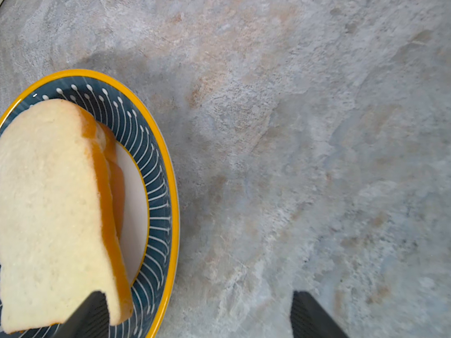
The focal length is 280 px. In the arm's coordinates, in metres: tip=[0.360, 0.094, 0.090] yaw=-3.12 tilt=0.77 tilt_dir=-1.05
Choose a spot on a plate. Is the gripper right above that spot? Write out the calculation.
Plate: pixel (151, 229)
Going straight down, the gripper lands at: (262, 264)
Offset right in the image ≈ -0.069 m
Offset up in the image ≈ 0.017 m
Image right, in the arm's axes = (cos(yaw), sin(yaw)) = (cos(-3.12), sin(-3.12)) = (-1.000, -0.022)
Image up, in the arm's axes = (-sin(yaw), cos(yaw)) = (0.022, -1.000)
Move = offset right × image right + offset up × image up = -0.069 × (-1.000, -0.022) + 0.017 × (0.022, -1.000) = (0.069, -0.015) m
Target = tip + move = (0.360, 0.094) + (0.069, -0.015) = (0.429, 0.079) m
Length of the move = √(0.069² + (-0.015)²) = 0.071 m
Lined up (within 0.02 m)? 0.071 ≥ 0.02, so no
